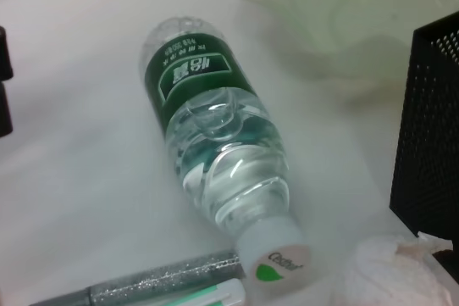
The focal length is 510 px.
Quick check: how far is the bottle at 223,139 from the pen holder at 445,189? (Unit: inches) 4.1 in.
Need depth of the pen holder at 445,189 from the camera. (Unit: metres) 0.220 m.
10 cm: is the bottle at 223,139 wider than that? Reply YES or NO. NO.
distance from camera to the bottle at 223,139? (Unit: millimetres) 252 mm.
